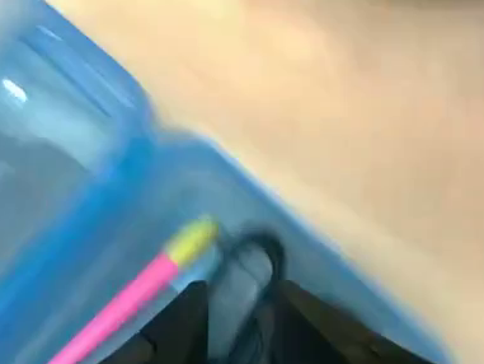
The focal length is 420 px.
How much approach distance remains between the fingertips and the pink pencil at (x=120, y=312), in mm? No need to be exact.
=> 65 mm.
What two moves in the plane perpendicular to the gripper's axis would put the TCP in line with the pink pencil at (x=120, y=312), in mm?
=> Left 46 mm, down 45 mm.
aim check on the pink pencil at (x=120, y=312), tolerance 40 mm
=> No.
